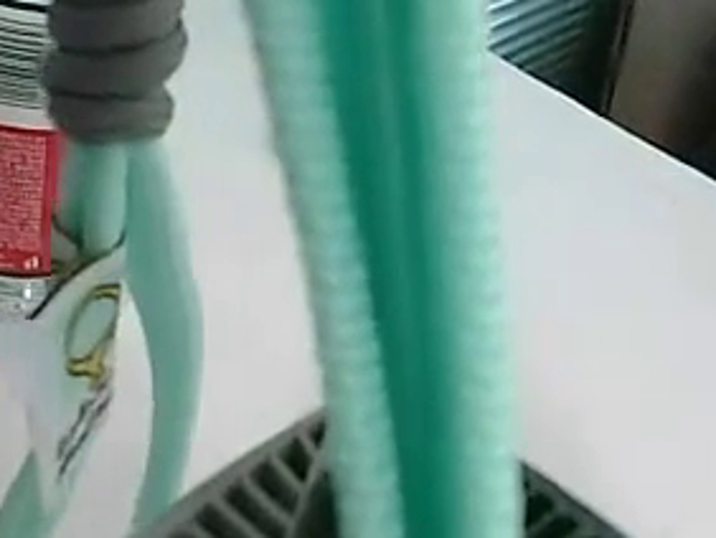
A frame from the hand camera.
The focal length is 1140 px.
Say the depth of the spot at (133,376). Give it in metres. 0.365 m from the camera.
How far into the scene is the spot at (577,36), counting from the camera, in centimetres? Roughly 108.4 cm.
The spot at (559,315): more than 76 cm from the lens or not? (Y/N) N
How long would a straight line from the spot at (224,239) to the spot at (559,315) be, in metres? 0.128 m
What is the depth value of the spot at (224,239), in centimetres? Roughly 42.6 cm.
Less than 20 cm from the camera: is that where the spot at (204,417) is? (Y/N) N
